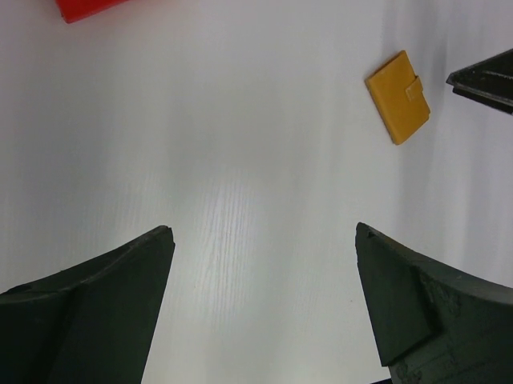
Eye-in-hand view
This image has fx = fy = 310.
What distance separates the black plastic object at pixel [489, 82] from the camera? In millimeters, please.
356 mm.
